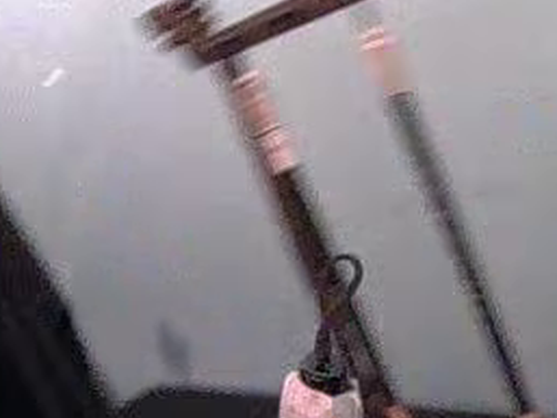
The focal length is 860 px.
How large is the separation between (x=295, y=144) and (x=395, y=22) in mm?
150

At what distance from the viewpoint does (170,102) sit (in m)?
0.742

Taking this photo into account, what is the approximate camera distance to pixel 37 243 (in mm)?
1059

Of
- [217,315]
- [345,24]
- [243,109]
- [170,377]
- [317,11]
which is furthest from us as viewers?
[170,377]

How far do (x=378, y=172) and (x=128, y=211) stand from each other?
1.126 ft

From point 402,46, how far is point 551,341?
224 mm

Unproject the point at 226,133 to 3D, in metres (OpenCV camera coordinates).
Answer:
(-0.043, -0.064, 0.711)

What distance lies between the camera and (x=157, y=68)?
0.729m

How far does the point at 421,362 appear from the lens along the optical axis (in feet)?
2.248

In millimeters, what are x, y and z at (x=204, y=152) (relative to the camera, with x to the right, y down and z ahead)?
(-64, -49, 743)

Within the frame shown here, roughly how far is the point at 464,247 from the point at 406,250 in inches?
10.82

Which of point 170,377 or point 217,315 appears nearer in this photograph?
point 217,315

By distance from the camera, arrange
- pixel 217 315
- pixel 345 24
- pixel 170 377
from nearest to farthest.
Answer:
1. pixel 345 24
2. pixel 217 315
3. pixel 170 377

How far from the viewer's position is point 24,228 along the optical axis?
106.2 centimetres

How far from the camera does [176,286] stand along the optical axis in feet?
2.896

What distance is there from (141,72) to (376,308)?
28.7cm

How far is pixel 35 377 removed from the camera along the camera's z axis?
1.064 metres

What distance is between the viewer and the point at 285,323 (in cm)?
78.6

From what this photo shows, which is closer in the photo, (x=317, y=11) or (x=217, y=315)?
(x=317, y=11)

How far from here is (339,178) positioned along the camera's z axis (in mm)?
646

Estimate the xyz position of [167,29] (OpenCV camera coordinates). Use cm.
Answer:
(-5.7, -9.3, 44.1)

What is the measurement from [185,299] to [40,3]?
1.076ft

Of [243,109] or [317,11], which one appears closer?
[317,11]
